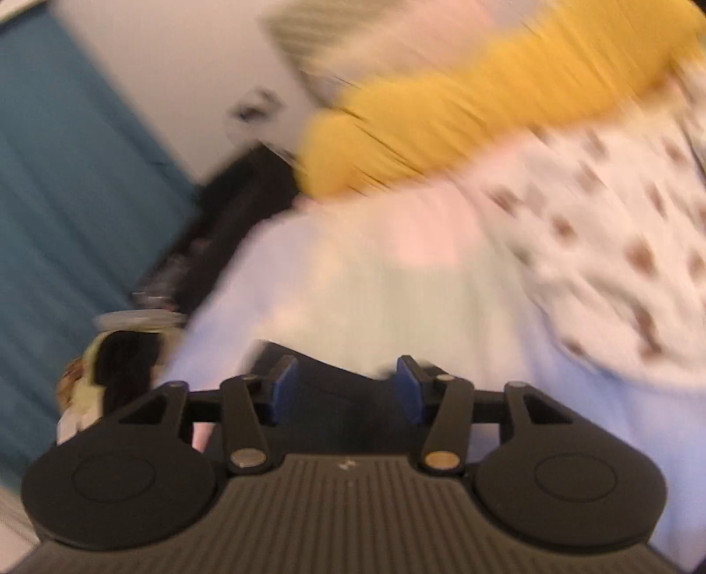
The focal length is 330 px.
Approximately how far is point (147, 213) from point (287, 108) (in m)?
0.85

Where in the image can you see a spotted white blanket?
(617, 239)

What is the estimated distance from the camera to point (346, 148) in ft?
2.00

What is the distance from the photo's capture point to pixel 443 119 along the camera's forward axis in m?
0.49

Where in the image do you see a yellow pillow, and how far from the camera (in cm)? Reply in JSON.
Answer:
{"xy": [463, 115], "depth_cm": 47.2}

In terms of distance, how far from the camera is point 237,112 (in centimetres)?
114.4

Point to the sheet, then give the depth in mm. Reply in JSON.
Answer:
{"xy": [375, 282], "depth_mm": 339}

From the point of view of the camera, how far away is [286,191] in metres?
1.12

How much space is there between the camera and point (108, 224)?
3.895 feet

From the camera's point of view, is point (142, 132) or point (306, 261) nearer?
point (306, 261)

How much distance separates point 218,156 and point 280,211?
59.5 cm

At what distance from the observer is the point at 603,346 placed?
0.15m

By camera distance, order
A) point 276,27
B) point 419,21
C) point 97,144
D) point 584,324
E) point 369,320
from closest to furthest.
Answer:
point 584,324 < point 369,320 < point 419,21 < point 276,27 < point 97,144

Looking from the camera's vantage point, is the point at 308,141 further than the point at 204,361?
Yes

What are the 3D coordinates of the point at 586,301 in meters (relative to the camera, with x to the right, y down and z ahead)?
(0.155, 0.009, 0.174)

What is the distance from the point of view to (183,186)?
1515 mm

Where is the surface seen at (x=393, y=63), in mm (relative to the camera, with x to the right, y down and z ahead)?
(108, -527, 643)

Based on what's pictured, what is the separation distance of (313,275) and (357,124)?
0.36 metres

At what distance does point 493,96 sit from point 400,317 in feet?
1.40

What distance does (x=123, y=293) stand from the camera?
4.033ft
